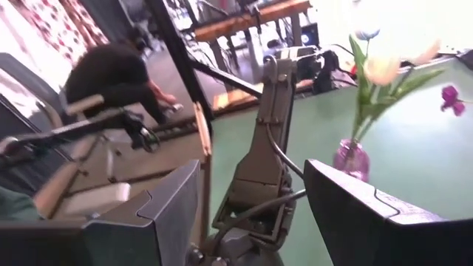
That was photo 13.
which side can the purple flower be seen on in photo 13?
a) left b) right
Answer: b
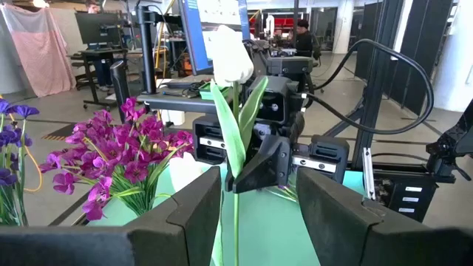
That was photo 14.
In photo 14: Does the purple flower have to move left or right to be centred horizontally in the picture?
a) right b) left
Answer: a
